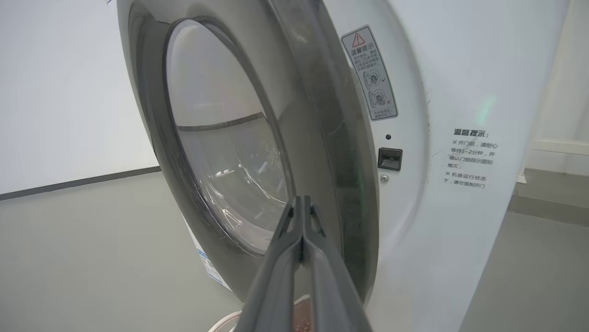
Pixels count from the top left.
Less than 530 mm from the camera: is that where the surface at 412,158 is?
Yes
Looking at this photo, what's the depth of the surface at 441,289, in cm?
23.5 cm
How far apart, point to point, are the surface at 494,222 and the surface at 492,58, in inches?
5.0 in
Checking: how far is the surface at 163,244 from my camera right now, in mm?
859 mm
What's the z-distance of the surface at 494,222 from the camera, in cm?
18.2 cm
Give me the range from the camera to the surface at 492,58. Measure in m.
0.147 m
